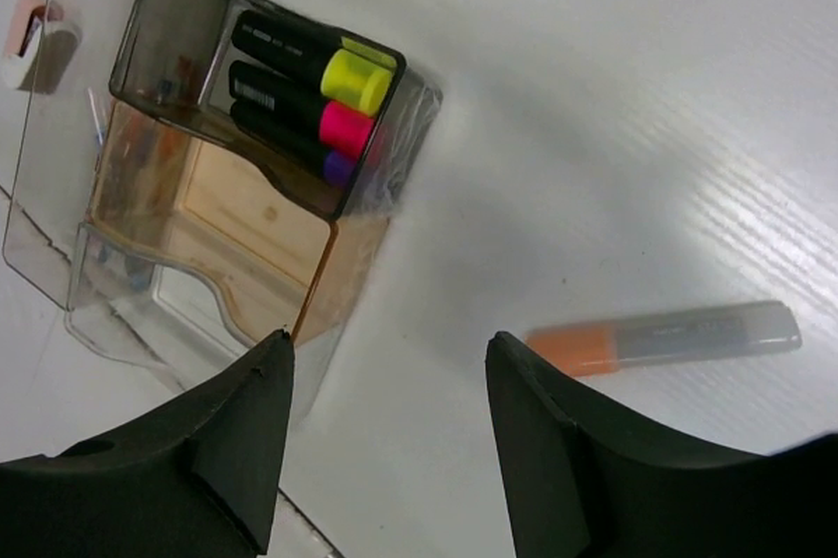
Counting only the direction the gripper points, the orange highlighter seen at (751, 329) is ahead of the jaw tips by 6 cm.
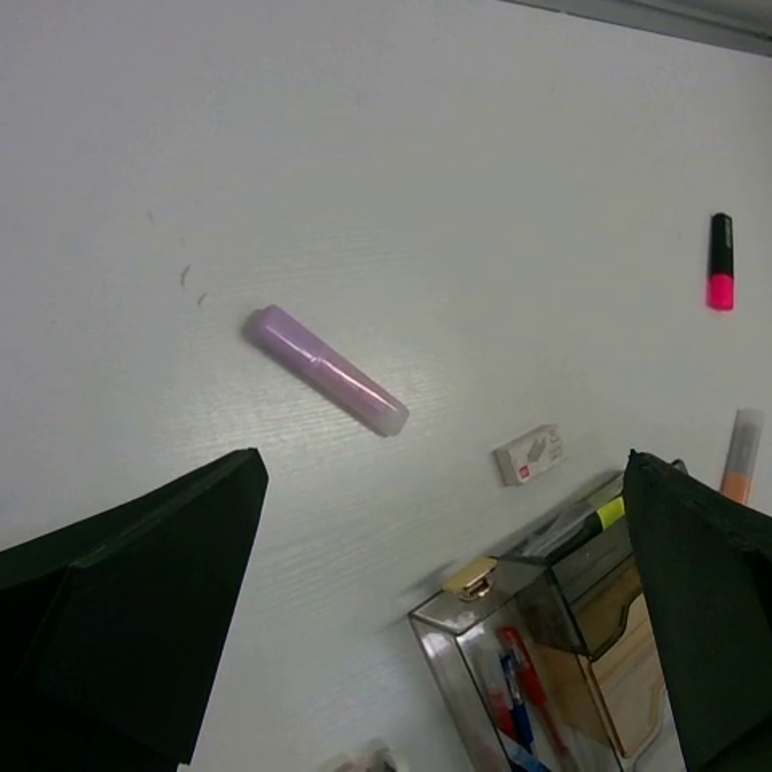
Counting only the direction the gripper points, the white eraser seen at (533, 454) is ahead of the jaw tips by 19 cm.
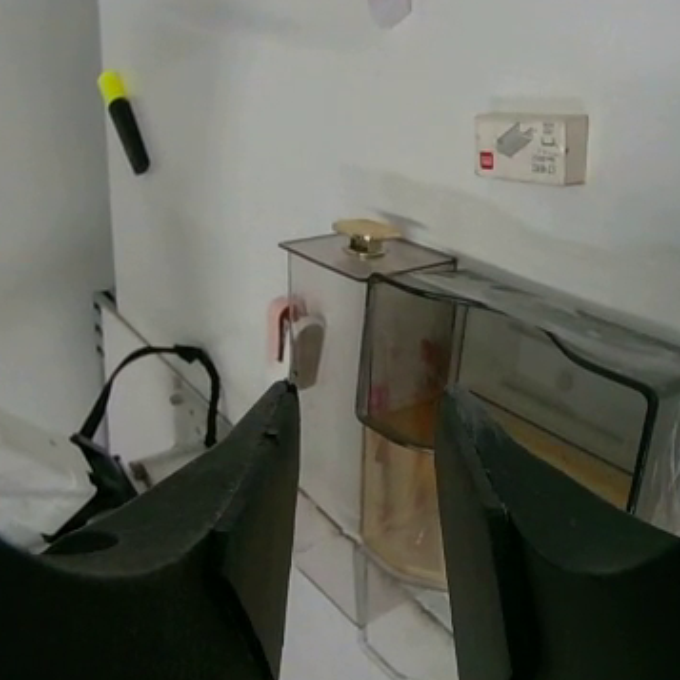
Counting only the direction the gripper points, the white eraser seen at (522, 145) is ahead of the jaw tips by 19 cm.
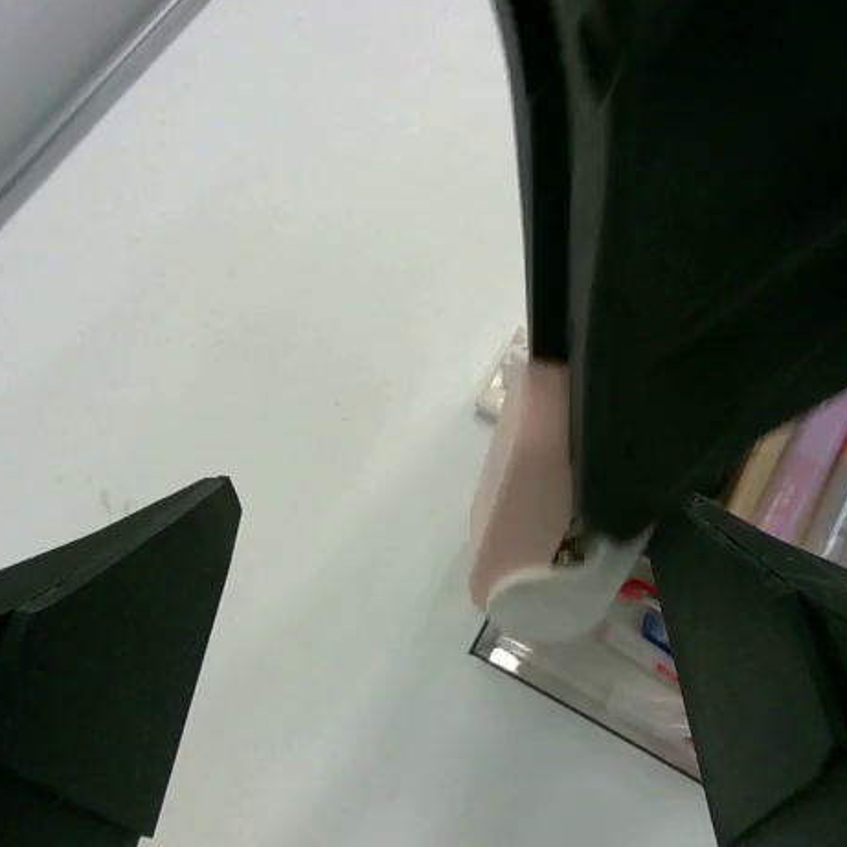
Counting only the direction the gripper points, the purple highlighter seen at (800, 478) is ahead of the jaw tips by 13 cm.
